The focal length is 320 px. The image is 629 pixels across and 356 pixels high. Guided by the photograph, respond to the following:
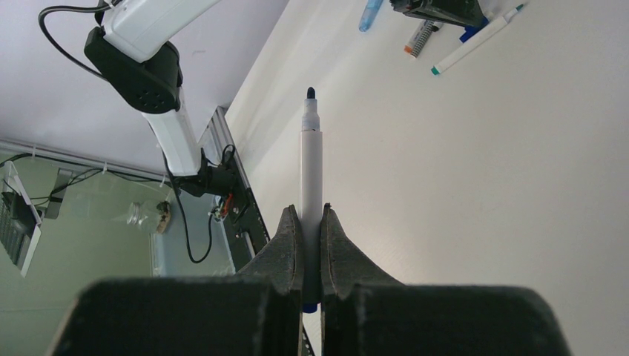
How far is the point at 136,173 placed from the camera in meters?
0.967

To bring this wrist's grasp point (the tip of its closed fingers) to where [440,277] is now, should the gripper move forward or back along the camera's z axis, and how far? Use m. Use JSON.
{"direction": "forward", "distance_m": 0.196}

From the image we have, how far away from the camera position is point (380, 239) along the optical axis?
41.5 cm

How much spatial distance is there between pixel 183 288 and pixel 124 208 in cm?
118.9

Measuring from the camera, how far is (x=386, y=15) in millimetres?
501

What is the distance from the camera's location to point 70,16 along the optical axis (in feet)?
2.234

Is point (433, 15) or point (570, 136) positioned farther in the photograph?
point (433, 15)

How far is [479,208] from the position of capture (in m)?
0.332

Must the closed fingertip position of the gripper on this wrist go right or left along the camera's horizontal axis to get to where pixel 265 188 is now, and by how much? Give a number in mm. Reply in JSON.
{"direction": "left", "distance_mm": 104}

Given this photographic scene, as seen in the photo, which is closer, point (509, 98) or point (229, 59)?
point (509, 98)

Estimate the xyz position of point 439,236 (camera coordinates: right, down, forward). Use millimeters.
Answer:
(137, 66, 357)

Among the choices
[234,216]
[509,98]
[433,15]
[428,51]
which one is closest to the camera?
[509,98]

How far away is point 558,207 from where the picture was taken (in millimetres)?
281

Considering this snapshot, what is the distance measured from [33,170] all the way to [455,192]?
3.354 ft

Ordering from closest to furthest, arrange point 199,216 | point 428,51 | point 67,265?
1. point 428,51
2. point 199,216
3. point 67,265

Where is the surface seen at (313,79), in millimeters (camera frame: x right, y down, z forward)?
(-7, -188, 613)

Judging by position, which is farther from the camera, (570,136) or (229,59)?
(229,59)

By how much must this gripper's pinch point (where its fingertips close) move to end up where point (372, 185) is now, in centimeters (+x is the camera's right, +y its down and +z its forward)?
(7.9, -0.6, 29.6)

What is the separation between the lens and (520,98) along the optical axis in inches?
12.83

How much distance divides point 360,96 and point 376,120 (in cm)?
6.0

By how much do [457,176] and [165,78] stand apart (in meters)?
0.384

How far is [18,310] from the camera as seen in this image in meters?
1.359

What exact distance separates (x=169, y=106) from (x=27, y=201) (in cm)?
58.7

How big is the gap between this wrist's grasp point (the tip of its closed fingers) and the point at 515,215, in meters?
0.248

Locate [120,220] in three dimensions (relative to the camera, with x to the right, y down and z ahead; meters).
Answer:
(-0.671, 0.145, 1.083)

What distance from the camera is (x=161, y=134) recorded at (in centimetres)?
51.8

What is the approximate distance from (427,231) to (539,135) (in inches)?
5.85
